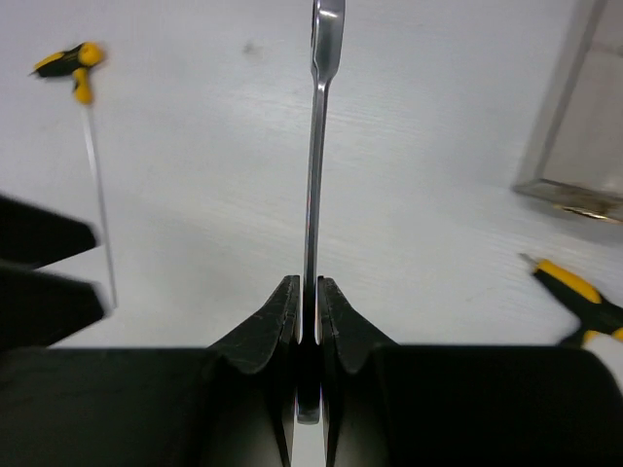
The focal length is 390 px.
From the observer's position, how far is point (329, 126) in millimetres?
312

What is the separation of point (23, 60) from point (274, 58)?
27.9cm

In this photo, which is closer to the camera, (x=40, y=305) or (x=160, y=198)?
(x=40, y=305)

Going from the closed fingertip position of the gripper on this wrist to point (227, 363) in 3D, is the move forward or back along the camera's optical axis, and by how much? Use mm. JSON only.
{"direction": "back", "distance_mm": 109}

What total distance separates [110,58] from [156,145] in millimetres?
102

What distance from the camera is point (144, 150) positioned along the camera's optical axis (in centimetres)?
35.8

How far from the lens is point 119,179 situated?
366mm

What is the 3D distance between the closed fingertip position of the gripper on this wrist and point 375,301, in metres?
0.17

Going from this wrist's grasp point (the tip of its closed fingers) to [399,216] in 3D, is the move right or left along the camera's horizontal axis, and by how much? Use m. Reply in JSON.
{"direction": "right", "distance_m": 0.071}

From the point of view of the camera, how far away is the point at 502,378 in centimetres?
3.2

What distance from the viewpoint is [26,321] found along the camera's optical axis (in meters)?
0.11

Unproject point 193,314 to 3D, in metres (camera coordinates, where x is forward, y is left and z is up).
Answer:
(0.347, 0.104, -0.075)

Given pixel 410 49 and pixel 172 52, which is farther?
pixel 172 52

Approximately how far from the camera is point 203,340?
1.128 feet

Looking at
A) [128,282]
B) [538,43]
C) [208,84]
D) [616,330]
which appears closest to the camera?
[616,330]

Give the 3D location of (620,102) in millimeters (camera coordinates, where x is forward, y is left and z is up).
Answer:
(259, -214, 88)

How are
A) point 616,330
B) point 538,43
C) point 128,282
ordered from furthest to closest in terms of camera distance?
point 128,282
point 538,43
point 616,330

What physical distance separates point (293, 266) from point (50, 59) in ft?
1.02

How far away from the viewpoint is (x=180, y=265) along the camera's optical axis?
13.76 inches

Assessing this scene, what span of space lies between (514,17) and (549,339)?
234 mm

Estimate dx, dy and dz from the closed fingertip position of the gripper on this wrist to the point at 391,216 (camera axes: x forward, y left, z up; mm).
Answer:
(151, -65, 33)

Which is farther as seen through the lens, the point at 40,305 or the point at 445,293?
the point at 445,293

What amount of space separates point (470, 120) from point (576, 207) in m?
0.09

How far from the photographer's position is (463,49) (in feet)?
0.94

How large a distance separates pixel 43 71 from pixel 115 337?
0.890 feet

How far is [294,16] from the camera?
1.049ft

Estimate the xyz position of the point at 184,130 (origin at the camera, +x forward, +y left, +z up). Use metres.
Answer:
(0.347, 0.112, 0.092)
